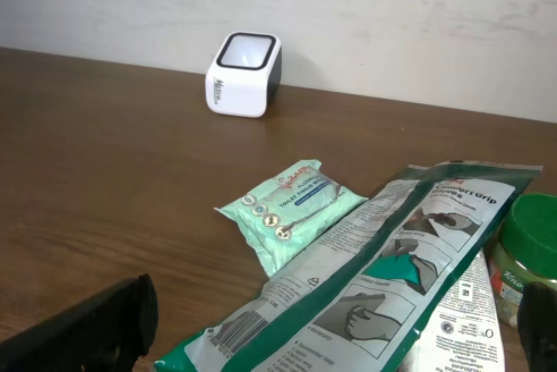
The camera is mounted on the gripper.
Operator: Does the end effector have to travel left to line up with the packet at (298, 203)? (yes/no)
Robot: Yes.
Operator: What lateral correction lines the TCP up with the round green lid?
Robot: 15.0 cm right.
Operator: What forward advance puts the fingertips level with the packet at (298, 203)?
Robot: 21.8 cm.
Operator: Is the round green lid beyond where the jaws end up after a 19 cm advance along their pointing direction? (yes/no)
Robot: No.
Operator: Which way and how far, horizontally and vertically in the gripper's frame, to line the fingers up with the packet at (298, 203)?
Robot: 2.9 cm left; 9.8 cm down.
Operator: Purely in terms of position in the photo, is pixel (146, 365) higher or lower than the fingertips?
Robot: Lower.
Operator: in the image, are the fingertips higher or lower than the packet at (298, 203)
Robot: Lower.
